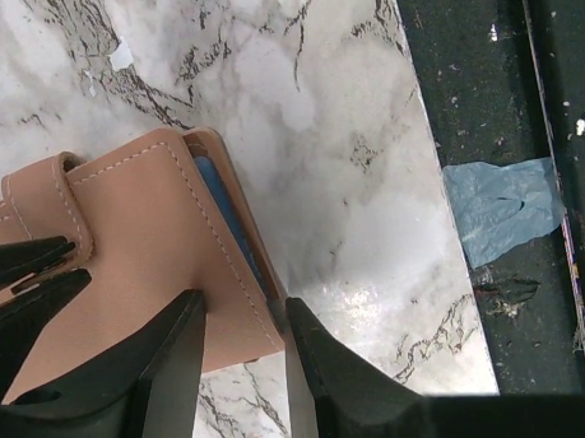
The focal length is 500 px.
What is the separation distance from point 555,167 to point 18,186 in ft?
0.515

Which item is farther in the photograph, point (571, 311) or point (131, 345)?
point (571, 311)

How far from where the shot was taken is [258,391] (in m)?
0.177

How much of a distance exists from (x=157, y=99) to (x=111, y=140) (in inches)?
0.77

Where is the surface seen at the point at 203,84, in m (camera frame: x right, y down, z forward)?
(-0.025, -0.037, 0.138)

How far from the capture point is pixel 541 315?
0.173 metres

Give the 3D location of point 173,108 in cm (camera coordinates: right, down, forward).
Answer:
(-3.4, -3.1, 14.1)

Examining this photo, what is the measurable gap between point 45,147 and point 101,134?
2.0 cm

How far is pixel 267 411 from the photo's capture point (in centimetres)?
18.1

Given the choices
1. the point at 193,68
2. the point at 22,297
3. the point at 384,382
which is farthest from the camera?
the point at 193,68

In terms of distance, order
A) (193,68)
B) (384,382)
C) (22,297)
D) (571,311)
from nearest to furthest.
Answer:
(384,382)
(22,297)
(193,68)
(571,311)

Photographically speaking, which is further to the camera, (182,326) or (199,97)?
(199,97)

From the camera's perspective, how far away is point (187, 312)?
0.402ft

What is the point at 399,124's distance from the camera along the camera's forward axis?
136mm

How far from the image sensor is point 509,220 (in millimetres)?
159

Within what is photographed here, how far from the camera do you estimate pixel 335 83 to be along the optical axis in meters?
0.134

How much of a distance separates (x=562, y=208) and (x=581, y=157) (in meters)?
0.024

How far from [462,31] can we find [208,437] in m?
0.165

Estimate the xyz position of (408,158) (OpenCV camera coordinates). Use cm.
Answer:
(3.1, -1.6, 14.0)

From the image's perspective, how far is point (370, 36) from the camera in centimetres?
12.9

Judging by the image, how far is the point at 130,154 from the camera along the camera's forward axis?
134mm

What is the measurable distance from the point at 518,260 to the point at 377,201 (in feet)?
0.185

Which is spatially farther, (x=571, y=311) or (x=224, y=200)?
(x=571, y=311)
